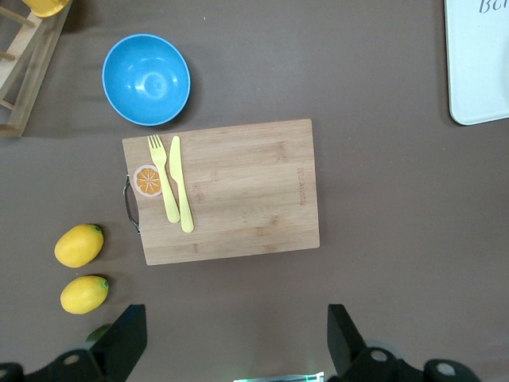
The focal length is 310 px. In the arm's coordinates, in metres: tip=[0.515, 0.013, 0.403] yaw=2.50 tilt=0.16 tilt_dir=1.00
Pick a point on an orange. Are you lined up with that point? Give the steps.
Orange: at (147, 182)
Going straight down, the gripper lands at: (248, 175)
Offset right in the image ≈ -0.178 m
Offset up in the image ≈ -0.009 m
Image right, in the arm's axes = (cos(yaw), sin(yaw)) = (cos(2.50), sin(2.50)) = (-0.801, 0.598)
Image up, in the arm's axes = (-sin(yaw), cos(yaw)) = (-0.598, -0.801)
Move = offset right · image right + offset up · image up = -0.178 · (-0.801, 0.598) + (-0.009) · (-0.598, -0.801) = (0.148, -0.099) m
Goal = tip + move = (0.515, 0.013) + (0.148, -0.099) = (0.663, -0.086) m
Distance to move = √(0.148² + (-0.099)²) = 0.178 m
Lined up (within 0.02 m)? 0.178 ≥ 0.02, so no
